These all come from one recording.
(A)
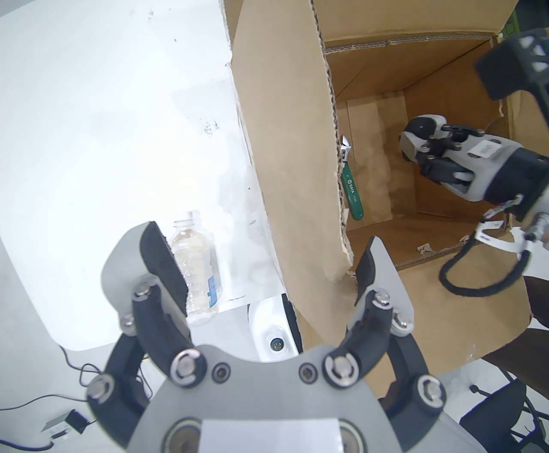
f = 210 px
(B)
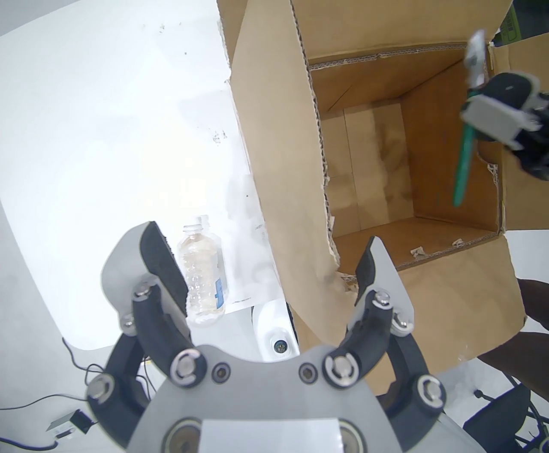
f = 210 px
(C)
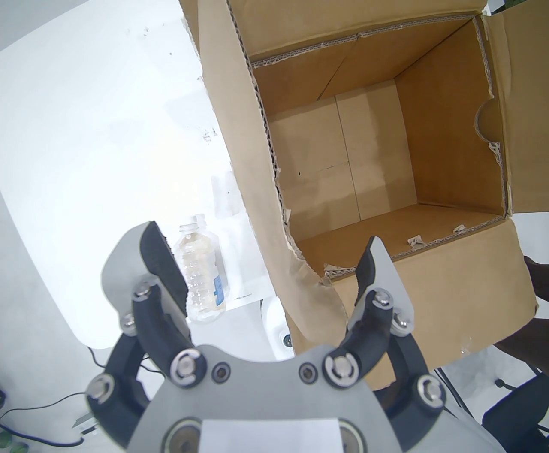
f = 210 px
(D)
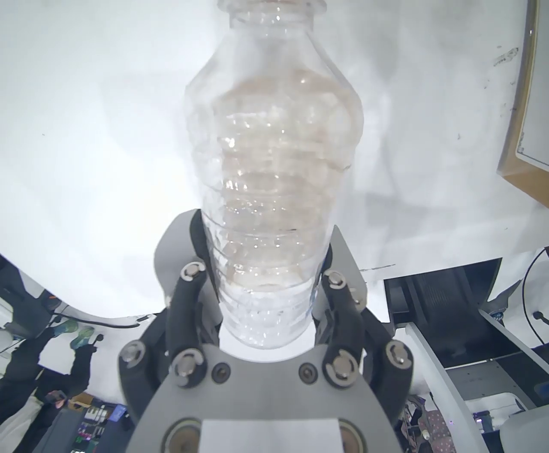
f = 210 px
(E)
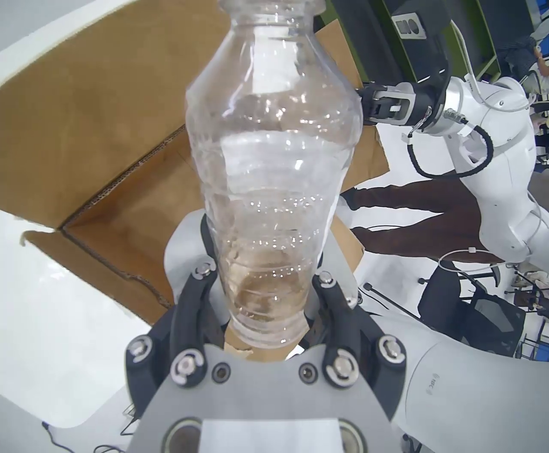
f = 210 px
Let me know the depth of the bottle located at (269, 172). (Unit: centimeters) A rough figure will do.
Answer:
7 centimetres.
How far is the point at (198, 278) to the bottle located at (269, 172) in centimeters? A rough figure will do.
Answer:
5 centimetres.
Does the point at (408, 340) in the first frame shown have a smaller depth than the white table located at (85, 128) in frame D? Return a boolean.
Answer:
True
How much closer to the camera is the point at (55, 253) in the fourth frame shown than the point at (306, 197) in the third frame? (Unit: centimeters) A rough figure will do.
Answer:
18 centimetres.
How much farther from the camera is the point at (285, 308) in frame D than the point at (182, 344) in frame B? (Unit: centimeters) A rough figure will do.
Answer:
3 centimetres.
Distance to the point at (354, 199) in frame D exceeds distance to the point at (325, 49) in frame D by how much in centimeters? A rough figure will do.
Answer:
4 centimetres.
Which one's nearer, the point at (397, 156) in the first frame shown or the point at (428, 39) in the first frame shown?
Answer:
The point at (428, 39) in the first frame shown.
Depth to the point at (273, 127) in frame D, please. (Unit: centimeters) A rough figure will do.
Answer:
6 centimetres.
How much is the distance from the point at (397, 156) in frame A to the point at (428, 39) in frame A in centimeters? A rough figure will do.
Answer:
20 centimetres.
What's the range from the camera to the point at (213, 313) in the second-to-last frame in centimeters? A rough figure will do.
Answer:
9 centimetres.
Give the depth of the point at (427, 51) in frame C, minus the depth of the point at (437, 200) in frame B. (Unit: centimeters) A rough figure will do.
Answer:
-8 centimetres.
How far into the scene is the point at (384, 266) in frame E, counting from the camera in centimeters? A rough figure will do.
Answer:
173 centimetres.
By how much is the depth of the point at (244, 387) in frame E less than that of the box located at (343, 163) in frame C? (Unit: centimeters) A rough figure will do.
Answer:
31 centimetres.
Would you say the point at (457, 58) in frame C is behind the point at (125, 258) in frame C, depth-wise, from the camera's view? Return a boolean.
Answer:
True
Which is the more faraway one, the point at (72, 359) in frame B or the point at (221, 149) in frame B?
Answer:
The point at (72, 359) in frame B.
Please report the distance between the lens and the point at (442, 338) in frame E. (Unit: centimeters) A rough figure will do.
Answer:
42 centimetres.
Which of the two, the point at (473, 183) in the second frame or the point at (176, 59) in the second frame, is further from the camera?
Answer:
The point at (176, 59) in the second frame.
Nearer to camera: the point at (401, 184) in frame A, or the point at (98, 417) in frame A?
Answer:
The point at (98, 417) in frame A.
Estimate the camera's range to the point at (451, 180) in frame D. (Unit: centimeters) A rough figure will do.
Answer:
12 centimetres.
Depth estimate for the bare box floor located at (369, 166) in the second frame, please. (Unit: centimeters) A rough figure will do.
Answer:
38 centimetres.
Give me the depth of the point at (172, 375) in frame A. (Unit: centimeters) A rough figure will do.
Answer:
5 centimetres.
